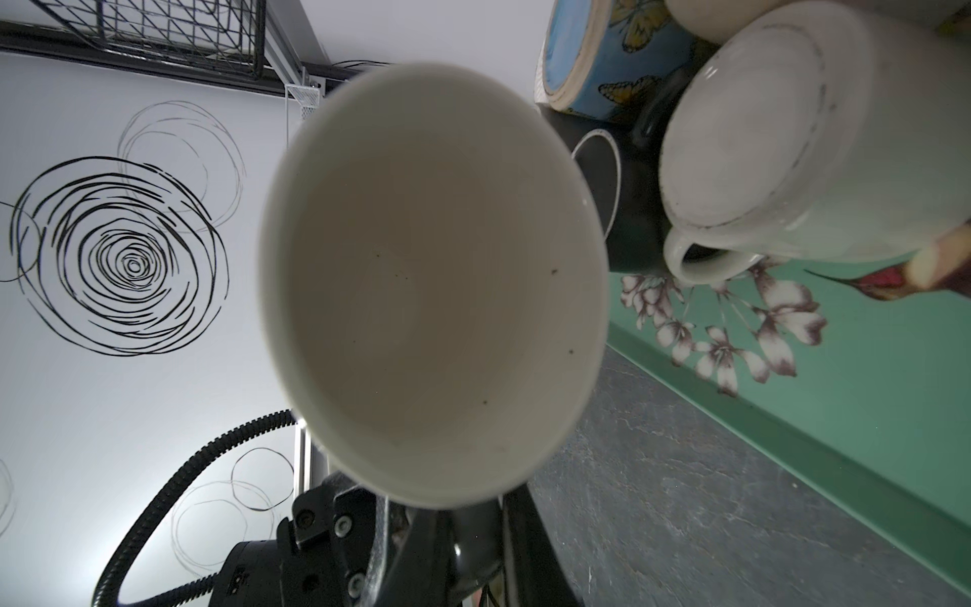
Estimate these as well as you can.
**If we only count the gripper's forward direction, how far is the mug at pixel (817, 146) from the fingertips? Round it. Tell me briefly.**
2 inches ahead.

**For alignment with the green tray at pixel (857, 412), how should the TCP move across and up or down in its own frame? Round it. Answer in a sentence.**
The in-plane displacement from the gripper axis to the green tray at pixel (857, 412) amounts to 7 inches to the right and 1 inch down.

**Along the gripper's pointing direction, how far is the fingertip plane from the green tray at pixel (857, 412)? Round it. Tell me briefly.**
Approximately 2 inches.

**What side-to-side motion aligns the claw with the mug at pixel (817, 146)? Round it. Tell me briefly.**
Estimate: 4 inches to the right.

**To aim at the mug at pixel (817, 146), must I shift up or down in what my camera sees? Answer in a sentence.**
The answer is up.

